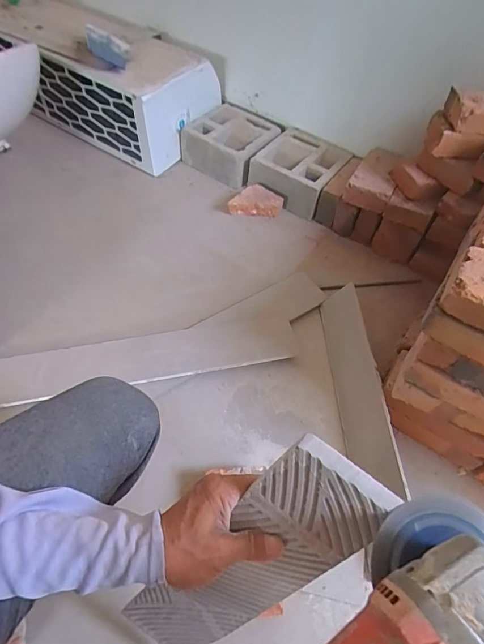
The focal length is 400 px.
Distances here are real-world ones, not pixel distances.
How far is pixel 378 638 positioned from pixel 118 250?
99.0 centimetres

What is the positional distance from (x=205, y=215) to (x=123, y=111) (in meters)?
0.302

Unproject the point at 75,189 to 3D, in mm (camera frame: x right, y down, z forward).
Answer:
(-443, -353, 1064)

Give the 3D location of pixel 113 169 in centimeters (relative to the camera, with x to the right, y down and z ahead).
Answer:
(-35.5, -42.2, 110.9)

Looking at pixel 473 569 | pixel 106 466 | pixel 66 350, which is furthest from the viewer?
pixel 66 350

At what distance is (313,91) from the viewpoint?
47.49 inches

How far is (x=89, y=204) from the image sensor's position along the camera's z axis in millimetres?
1075

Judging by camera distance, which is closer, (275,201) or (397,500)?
(397,500)

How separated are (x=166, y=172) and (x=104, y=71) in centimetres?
28.8

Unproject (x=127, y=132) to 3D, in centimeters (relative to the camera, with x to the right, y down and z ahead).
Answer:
(-28.8, -47.6, 100.7)

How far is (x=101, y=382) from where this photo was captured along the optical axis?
0.453m

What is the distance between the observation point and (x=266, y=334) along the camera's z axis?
0.795m

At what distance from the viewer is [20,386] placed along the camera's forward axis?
2.296 feet

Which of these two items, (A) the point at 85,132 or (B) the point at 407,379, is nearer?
(B) the point at 407,379

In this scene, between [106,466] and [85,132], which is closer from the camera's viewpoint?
[106,466]

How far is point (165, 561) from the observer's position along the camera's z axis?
31.0 centimetres

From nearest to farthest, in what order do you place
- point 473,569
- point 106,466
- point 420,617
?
point 420,617 < point 473,569 < point 106,466

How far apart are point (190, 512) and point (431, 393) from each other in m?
0.434

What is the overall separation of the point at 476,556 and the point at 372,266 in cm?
79.5

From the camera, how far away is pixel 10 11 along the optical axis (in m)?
0.932

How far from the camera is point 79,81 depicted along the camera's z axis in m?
0.945

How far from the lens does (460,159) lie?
80.6cm

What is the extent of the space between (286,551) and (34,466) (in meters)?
0.243
